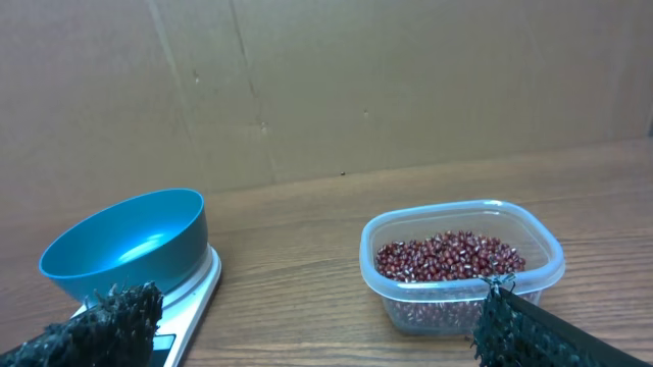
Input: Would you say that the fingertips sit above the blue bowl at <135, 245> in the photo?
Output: No.
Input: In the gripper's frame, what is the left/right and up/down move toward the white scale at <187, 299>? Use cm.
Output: Left by 14.9 cm and down by 19.3 cm.
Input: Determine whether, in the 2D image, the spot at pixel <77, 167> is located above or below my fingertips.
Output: Above.
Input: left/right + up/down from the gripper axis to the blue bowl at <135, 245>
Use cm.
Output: Left by 24.9 cm and down by 18.3 cm.
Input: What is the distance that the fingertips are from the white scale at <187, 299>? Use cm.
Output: 31.4 cm.
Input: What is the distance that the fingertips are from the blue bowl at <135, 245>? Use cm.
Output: 42.0 cm.
